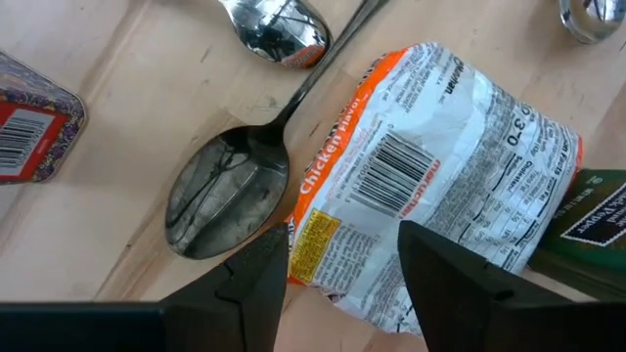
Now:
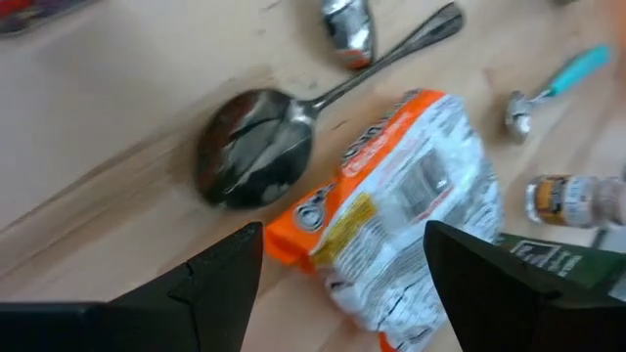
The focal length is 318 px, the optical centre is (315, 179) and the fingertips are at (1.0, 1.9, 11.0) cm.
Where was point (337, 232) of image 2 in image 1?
[298, 255]
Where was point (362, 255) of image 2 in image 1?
[343, 267]
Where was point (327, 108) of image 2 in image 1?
[291, 118]
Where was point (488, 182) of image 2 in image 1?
[517, 128]
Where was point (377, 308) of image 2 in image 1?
[390, 310]
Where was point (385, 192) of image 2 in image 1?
[340, 201]
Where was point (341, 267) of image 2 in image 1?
[323, 283]
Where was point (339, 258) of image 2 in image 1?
[316, 276]
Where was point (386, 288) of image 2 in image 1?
[398, 288]
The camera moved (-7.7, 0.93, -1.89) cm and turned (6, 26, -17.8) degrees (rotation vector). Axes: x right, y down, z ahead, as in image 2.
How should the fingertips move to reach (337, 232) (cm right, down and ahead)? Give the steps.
Match in image 1: (298, 255)
Lens distortion: small
Corrected for the turn = (298, 255) rotated by (-6, -26, 17.8) degrees = (102, 271)
Disparity in x = 102 - 337 = -235 px
Pixels from centre = 102 - 315 = -213 px
Depth = (focal length * move right - pixels from centre * move ahead) / disparity = (318 * (-7.7) - (-213) * (-1.89)) / (-235) = (-2448.6 - 402.57) / (-235) = -2851.17 / (-235) = 12.1 cm
Right of the camera = (x - centre x) * depth / focal length = (337 - 315) * 12.1 / 318 = 0.8 cm
Down from the camera = (y - centre y) * depth / focal length = (232 - 179) * 12.1 / 318 = 2.0 cm
Offset = (right, down, depth) - fingertips = (0.8, 2.0, 12.1) - (1.0, 1.9, 11.0) = (-0.2, 0.1, 1.1) cm
Would the fingertips close on that exact spot? maybe
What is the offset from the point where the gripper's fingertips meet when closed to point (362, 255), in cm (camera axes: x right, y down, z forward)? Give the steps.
Match in image 1: (343, 267)
Lens distortion: small
Corrected for the turn = (343, 267) rotated by (-6, -26, 17.8) degrees = (154, 294)
Disparity in x = 154 - 362 = -208 px
Pixels from centre = 154 - 315 = -161 px
Depth = (focal length * move right - pixels from centre * move ahead) / disparity = (318 * (-7.7) - (-161) * (-1.89)) / (-208) = (-2448.6 - 304.29) / (-208) = -2752.89 / (-208) = 13.2 cm
Right of the camera = (x - centre x) * depth / focal length = (362 - 315) * 13.2 / 318 = 2.0 cm
Down from the camera = (y - centre y) * depth / focal length = (255 - 179) * 13.2 / 318 = 3.2 cm
Offset = (right, down, depth) - fingertips = (2.0, 3.2, 13.2) - (1.0, 1.9, 11.0) = (1.0, 1.3, 2.2) cm
Would the fingertips close on that exact spot? no
